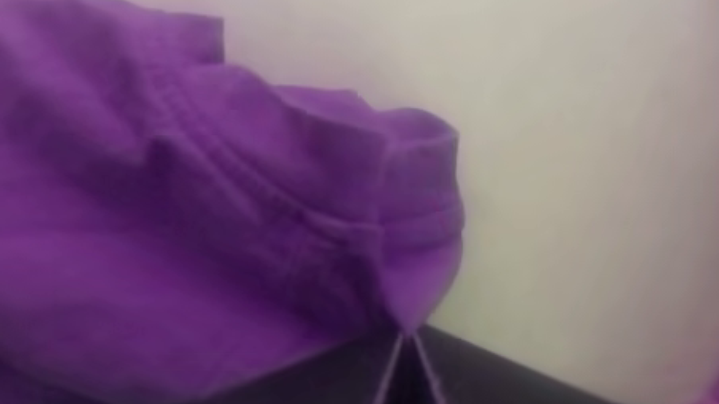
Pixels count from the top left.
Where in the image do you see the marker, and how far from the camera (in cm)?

not in view

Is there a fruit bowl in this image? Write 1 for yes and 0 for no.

0

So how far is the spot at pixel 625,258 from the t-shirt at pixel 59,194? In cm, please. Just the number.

17.3

